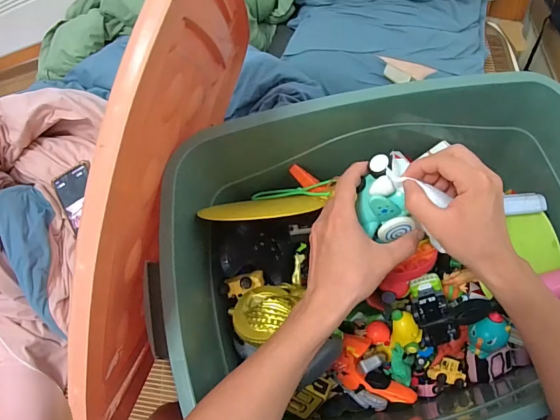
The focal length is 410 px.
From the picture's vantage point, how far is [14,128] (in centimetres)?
58.0

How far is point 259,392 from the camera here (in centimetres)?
30.4

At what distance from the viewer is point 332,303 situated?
0.330 meters

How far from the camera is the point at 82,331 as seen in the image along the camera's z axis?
274 millimetres

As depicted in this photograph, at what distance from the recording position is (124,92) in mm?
250

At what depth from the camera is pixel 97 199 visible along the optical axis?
0.846 feet

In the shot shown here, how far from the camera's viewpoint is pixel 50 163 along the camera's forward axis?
0.606 meters

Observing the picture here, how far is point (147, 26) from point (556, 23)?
83.0cm

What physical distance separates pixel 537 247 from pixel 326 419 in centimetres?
37.8

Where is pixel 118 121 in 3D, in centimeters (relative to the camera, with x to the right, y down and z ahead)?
(-10.6, -5.8, 25.1)

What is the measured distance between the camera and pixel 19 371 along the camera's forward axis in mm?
578

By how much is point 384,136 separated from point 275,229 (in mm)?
191

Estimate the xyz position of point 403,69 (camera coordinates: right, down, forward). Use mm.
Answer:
(204, -245, 656)

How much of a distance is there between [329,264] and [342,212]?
48mm

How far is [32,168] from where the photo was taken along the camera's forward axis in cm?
60.6

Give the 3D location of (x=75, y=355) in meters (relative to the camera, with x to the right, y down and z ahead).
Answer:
(-0.164, 0.107, 0.280)
